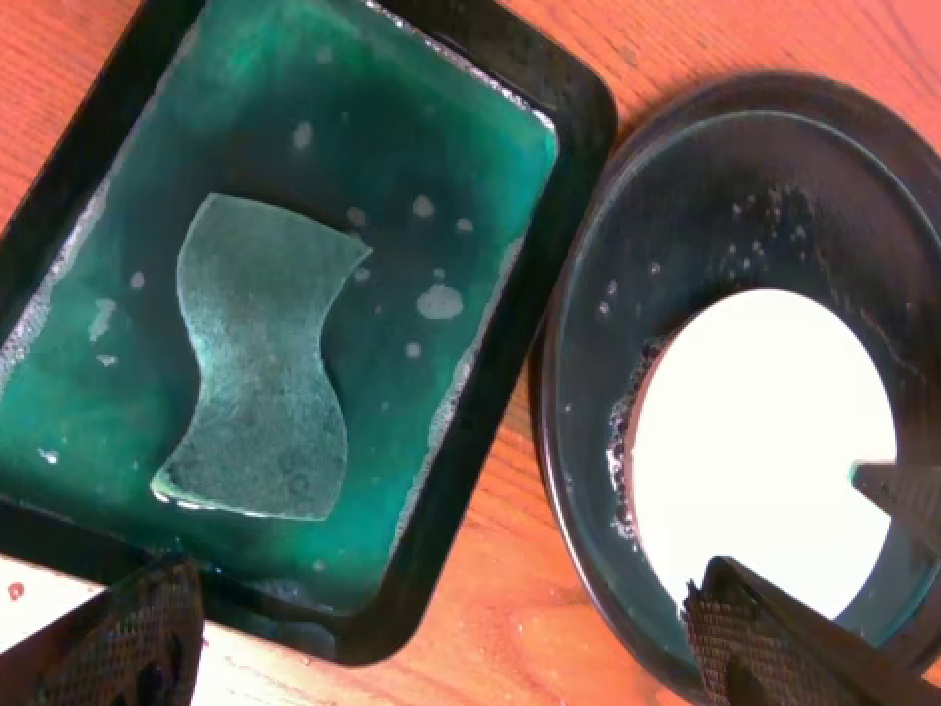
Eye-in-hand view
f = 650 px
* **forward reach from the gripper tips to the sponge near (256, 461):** 14.7 centimeters
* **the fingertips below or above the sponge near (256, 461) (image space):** below
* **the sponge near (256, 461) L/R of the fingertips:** left
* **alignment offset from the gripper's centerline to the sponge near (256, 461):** 7.8 centimeters to the left, 8.0 centimeters down
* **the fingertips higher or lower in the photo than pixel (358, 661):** higher
